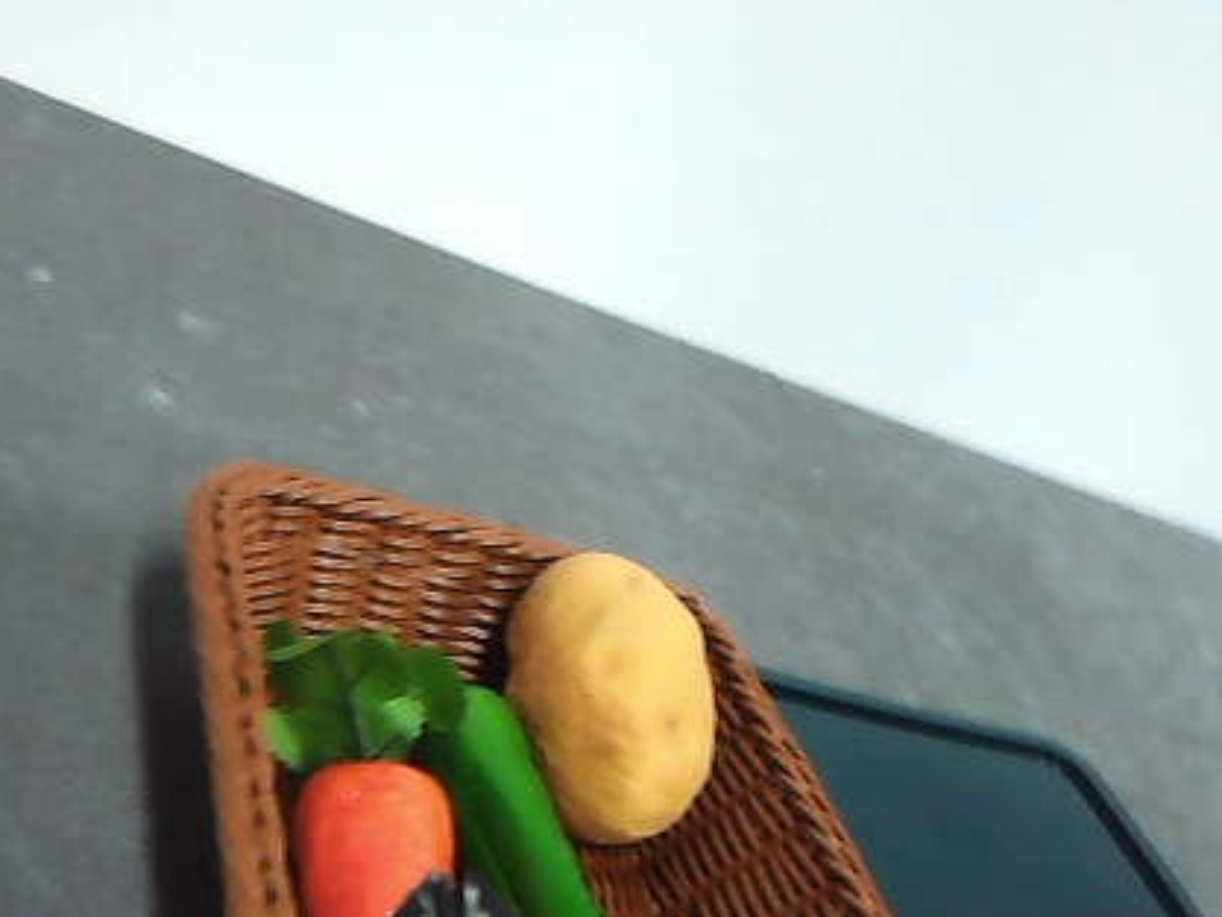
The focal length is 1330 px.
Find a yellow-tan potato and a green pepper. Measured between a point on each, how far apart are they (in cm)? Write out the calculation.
Yellow-tan potato: at (611, 678), depth ≈ 39.2 cm
Green pepper: at (520, 848), depth ≈ 36.2 cm
Gap across the image ≈ 5.4 cm
Depth gap = 39.2 - 36.2 = 3.0 cm
Total distance = √(gap across the image² + depth gap²) = √(5.4² + 3.0²) = 6.2 cm
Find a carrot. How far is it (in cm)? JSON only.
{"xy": [376, 827], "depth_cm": 32.6}
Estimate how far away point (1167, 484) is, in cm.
105.6
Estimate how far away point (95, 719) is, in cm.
38.0
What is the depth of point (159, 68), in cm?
70.4
